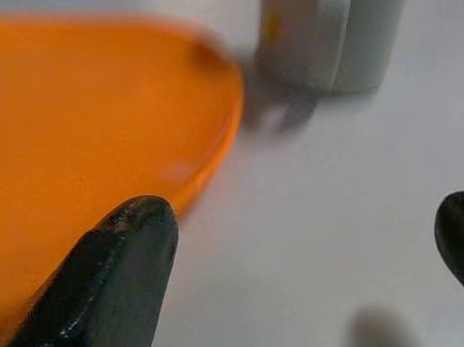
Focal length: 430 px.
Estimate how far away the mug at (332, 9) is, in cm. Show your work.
Actual size ≈ 7.1 cm
Opposite edges: (261, 4), (401, 14)
Size in the image = √((401 − 261)² + (14 − 4)²) = 140 px
Distance = focal length × actual size ÷ size in the image = 430 × 7.1 ÷ 140 = 21.8 cm
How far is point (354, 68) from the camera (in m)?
0.221
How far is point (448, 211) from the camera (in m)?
0.101
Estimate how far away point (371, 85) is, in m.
0.236
